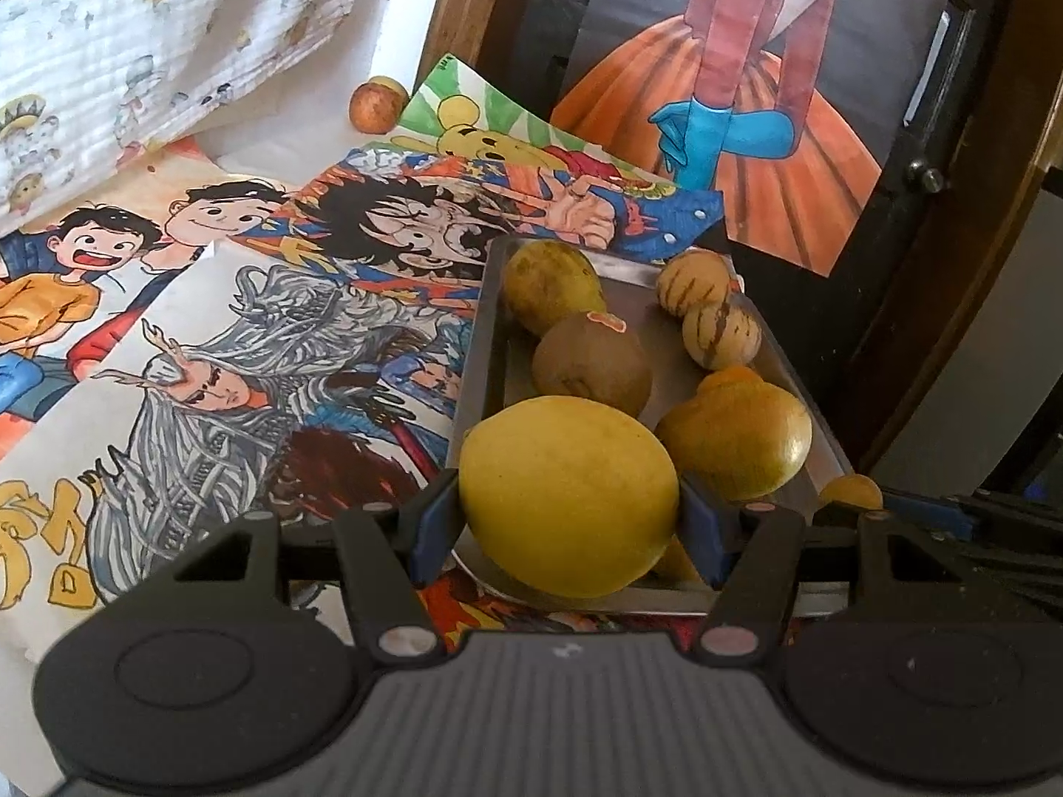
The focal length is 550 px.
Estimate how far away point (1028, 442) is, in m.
0.534
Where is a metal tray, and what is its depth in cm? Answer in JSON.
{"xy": [496, 378], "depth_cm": 26.0}
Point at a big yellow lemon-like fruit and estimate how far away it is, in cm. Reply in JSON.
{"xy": [570, 491], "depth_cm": 12.2}
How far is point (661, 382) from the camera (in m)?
0.313
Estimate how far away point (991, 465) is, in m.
0.594
